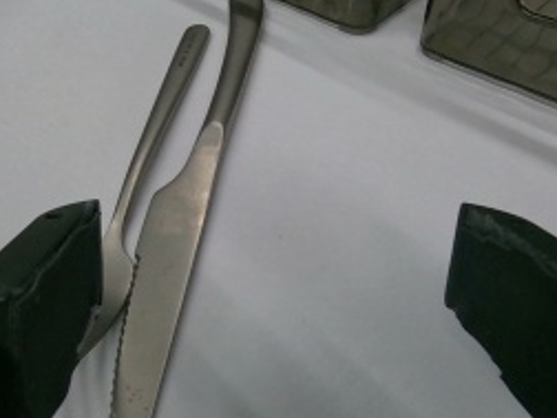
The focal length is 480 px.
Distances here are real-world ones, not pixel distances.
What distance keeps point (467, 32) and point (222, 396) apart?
0.166 meters

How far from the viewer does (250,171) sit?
0.571ft

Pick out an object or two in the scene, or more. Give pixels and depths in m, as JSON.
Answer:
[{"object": "knife", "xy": [173, 259], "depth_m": 0.151}, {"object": "fork", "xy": [140, 178], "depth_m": 0.173}]

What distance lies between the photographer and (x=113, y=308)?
14.1 centimetres

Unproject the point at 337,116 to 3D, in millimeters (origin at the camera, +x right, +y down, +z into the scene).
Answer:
(22, -37, 192)

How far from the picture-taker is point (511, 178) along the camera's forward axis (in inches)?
6.62

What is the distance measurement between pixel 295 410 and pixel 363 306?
3.5 centimetres

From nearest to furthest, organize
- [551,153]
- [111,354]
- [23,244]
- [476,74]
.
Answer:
[23,244] < [111,354] < [551,153] < [476,74]

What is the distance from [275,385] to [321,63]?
14.2 cm

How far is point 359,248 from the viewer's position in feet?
0.499

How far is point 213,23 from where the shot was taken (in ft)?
0.782

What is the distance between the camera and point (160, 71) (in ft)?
0.704

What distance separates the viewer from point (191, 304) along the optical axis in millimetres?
142

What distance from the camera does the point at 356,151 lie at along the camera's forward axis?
17.9cm

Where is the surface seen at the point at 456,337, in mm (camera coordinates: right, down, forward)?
(47, 34, 134)

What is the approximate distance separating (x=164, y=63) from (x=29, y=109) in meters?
0.064

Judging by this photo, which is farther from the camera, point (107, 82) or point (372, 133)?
point (107, 82)

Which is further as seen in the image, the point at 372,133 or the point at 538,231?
the point at 372,133
